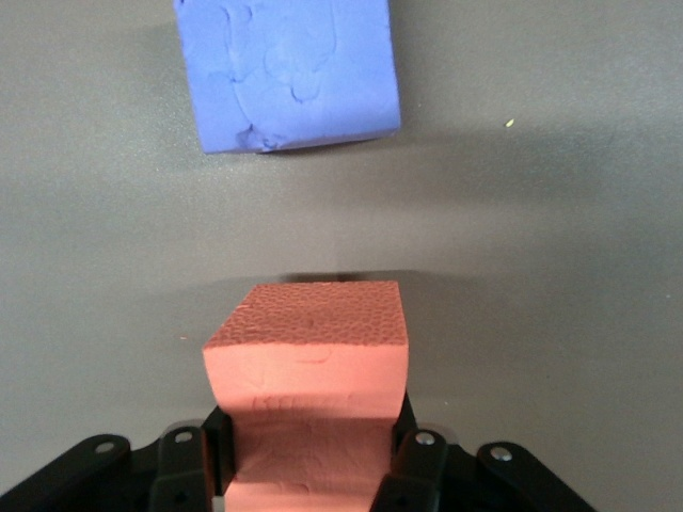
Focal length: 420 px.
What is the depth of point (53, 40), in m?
0.175
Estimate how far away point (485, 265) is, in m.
0.191
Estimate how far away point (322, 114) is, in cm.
12.3
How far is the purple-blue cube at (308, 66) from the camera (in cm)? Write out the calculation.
Real size ≈ 6.1 cm
Edge pixels: (187, 79), (393, 58)
Apparent size = √((393 − 187)² + (79 − 58)²) = 207 px
Depth = focal length × real size ÷ apparent size = 420 × 6.1 ÷ 207 = 12.4 cm
